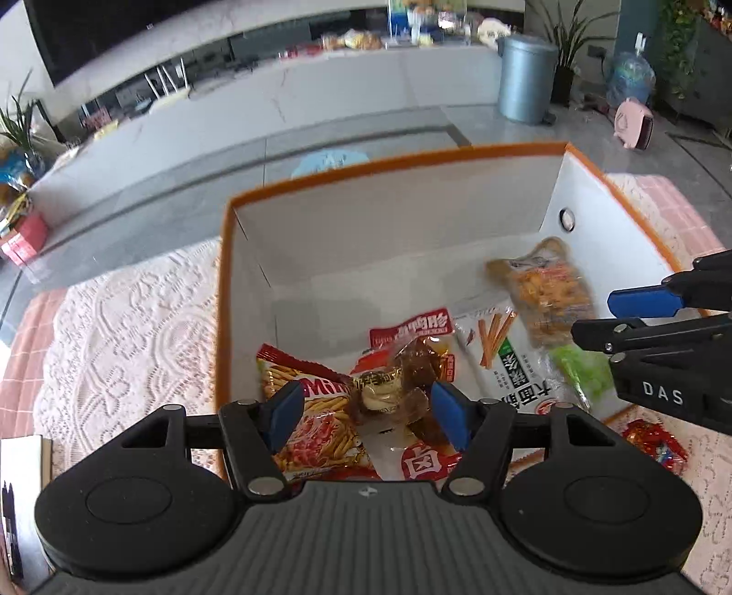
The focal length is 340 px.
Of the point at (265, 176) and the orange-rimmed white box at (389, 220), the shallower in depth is the orange-rimmed white box at (389, 220).
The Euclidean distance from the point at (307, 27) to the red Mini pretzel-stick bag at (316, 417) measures 1658 mm.
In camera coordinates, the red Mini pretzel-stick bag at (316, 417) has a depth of 186 mm.
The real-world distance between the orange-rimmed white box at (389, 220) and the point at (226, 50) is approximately 1527 mm.
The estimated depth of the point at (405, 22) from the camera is 1132 mm.
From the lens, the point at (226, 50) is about 1112 mm away.
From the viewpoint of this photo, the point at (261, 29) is 1092 mm away.
